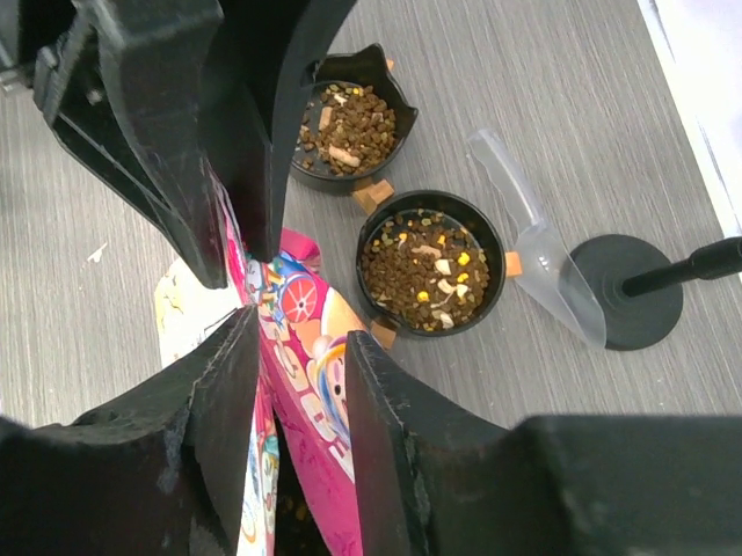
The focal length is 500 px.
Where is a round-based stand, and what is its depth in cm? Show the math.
Pixel: (613, 257)
Endpoints: (612, 235), (654, 343)
Span in the image = √((654 − 612)² + (343 − 235)²) = 116 px
Actual span ≈ 10.5 cm
Distance from the camera = focal length × actual span / span in the image = 500 × 10.5 / 116 = 45.3 cm
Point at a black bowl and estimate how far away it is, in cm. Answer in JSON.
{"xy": [354, 70], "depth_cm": 47.1}
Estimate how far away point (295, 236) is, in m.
0.231
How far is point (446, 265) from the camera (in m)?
0.430
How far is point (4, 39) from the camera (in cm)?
13.6
